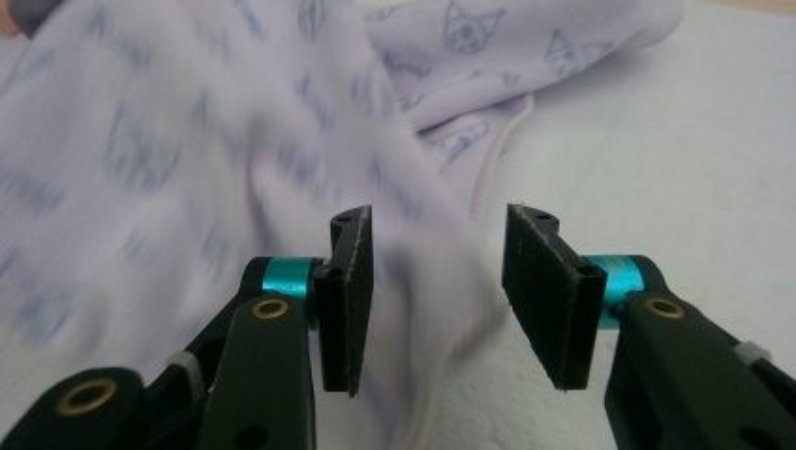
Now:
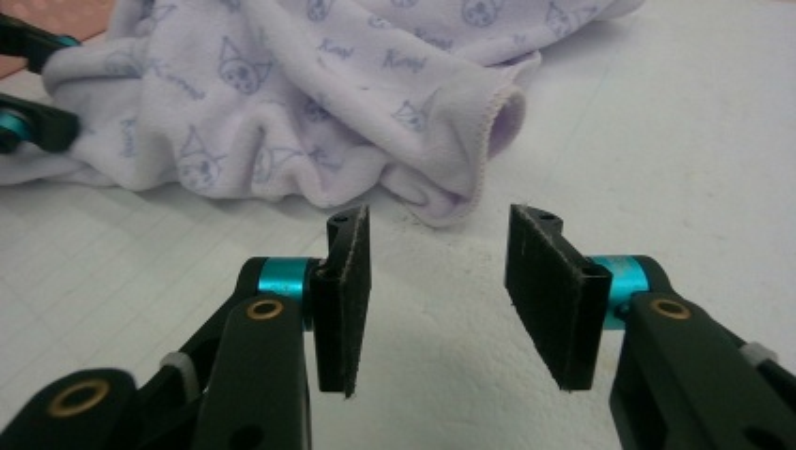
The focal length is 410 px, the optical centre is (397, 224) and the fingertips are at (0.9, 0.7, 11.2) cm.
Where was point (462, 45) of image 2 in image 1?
[443, 76]
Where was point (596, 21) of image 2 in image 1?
[612, 54]
